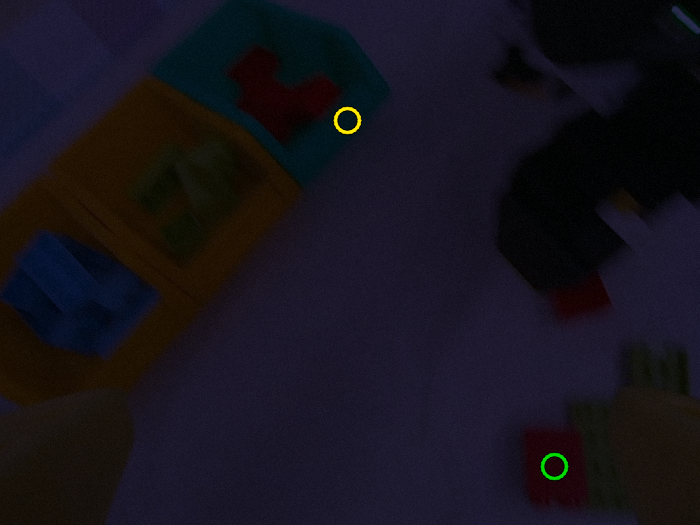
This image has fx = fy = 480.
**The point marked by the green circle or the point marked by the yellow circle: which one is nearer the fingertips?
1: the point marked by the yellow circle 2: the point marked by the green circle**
2

